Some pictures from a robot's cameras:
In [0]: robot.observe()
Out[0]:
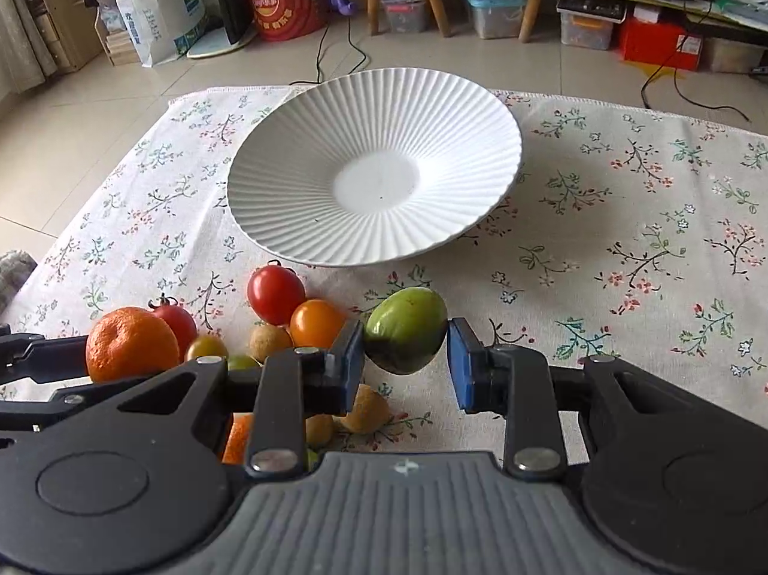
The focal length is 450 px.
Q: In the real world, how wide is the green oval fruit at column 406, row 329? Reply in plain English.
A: I'd put it at 2.5 centimeters.
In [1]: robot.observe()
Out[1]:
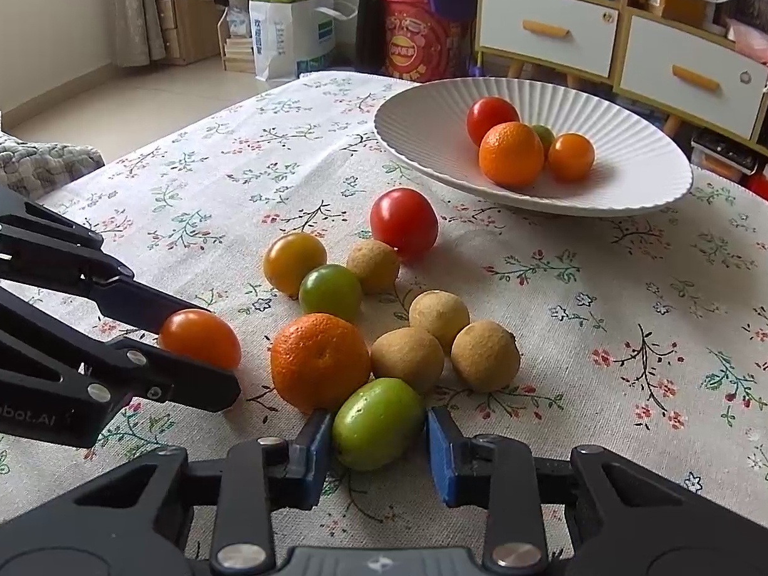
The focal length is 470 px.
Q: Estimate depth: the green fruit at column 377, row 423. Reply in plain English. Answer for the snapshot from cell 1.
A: I'd estimate 13.2 centimeters.
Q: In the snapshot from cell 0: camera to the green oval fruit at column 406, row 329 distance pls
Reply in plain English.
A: I'd estimate 13.7 centimeters.
